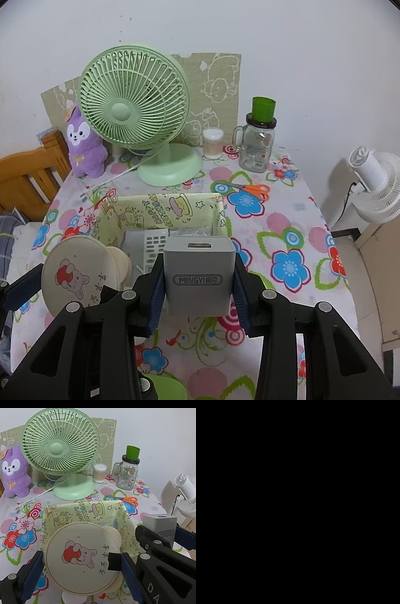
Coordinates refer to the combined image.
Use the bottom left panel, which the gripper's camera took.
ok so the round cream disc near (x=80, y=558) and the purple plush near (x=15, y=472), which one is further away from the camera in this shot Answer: the purple plush
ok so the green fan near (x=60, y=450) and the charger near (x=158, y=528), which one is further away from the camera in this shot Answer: the green fan
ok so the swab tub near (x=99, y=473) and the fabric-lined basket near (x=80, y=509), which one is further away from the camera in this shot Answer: the swab tub
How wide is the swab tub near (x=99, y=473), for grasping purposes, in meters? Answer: 0.057 meters
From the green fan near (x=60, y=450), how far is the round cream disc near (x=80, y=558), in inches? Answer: 10.3 inches
